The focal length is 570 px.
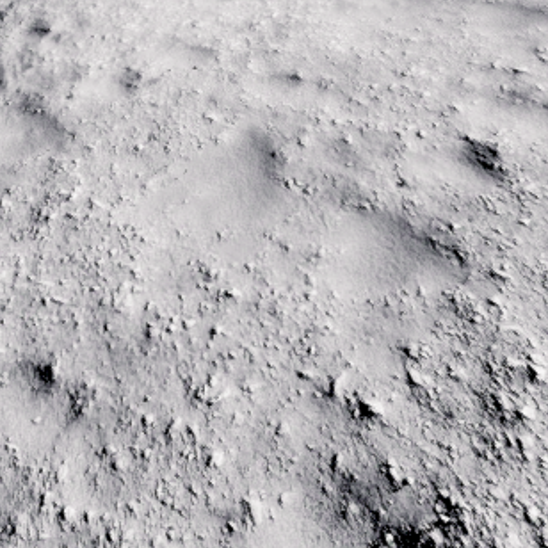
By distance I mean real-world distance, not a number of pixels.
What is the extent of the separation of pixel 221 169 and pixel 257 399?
2416mm

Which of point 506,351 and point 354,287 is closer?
point 506,351

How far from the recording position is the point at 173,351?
433 cm

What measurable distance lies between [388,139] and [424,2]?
3067 millimetres

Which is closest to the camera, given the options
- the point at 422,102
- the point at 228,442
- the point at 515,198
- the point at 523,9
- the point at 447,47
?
the point at 228,442

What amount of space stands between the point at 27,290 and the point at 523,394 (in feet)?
12.7

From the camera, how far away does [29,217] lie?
214 inches

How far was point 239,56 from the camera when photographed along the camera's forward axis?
6820 millimetres

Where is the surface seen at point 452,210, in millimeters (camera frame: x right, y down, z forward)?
(1473, -560, 4809)

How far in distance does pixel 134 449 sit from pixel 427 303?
7.47ft

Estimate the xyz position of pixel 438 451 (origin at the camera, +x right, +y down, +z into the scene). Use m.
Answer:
(0.96, 1.01, 3.68)

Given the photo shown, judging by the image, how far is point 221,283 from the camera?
4642mm

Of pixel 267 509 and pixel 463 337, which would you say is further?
pixel 463 337

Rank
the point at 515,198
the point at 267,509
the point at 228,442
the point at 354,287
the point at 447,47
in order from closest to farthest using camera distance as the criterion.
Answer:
the point at 267,509 < the point at 228,442 < the point at 354,287 < the point at 515,198 < the point at 447,47

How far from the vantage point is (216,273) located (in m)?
4.72

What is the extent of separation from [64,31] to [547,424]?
7777mm

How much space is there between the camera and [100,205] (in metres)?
5.40

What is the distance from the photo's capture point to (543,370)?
12.8 ft

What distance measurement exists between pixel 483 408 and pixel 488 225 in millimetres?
1557

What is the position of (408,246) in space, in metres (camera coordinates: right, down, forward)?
(1.06, -0.26, 4.64)

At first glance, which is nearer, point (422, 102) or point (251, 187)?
point (251, 187)

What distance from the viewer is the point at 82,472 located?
154 inches

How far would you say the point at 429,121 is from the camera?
219 inches
